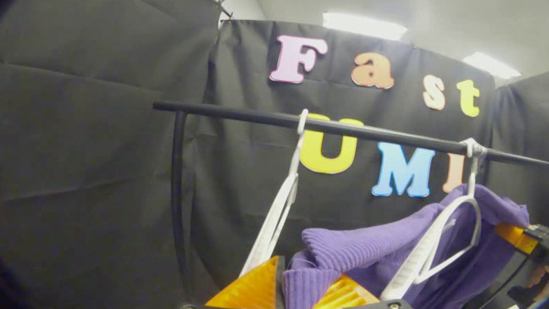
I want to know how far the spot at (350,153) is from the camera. Roughly 1.155 m from the viewpoint.
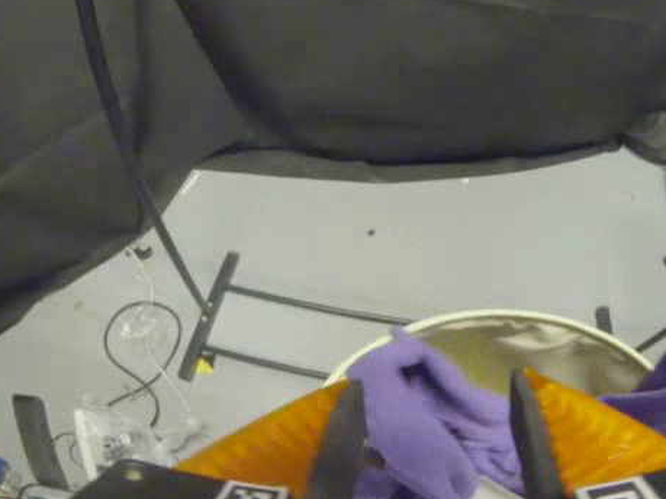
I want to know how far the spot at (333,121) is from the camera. Roughly 1.134 m from the viewpoint.
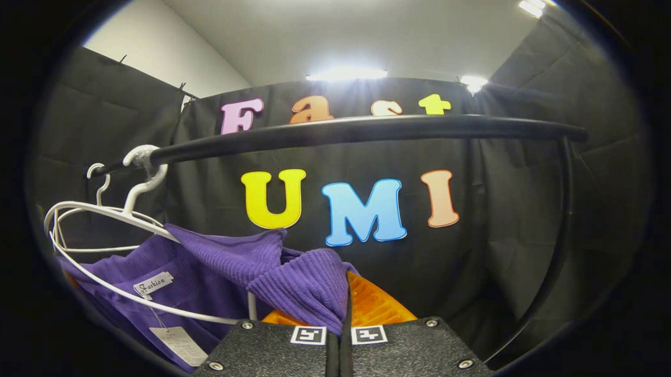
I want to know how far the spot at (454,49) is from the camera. Roughly 1.707 m from the viewpoint.
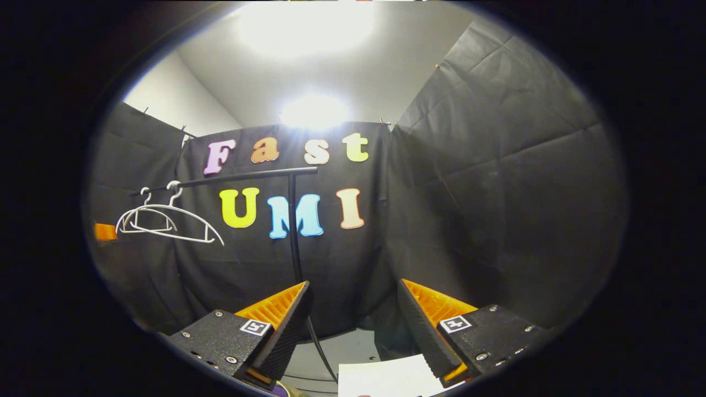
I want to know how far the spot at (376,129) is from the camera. Roughly 1.347 m from the viewpoint.
